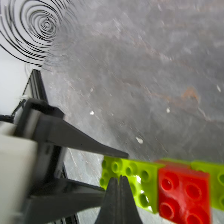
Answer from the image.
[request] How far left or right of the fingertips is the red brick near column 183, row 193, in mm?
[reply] right by 43mm
